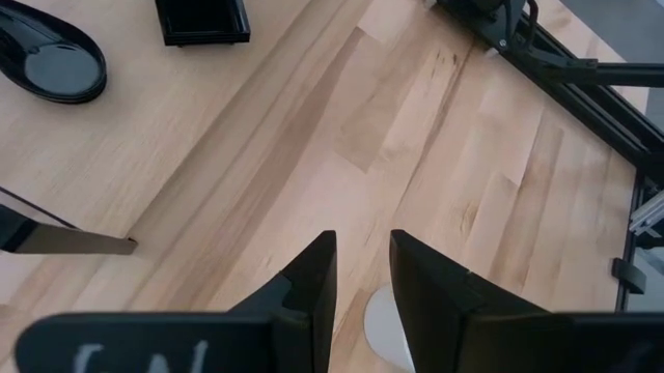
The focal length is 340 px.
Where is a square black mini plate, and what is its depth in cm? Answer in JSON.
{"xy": [199, 21], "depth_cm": 25.4}
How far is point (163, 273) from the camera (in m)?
0.265
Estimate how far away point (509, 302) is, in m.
0.062
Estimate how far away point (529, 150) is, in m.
0.441
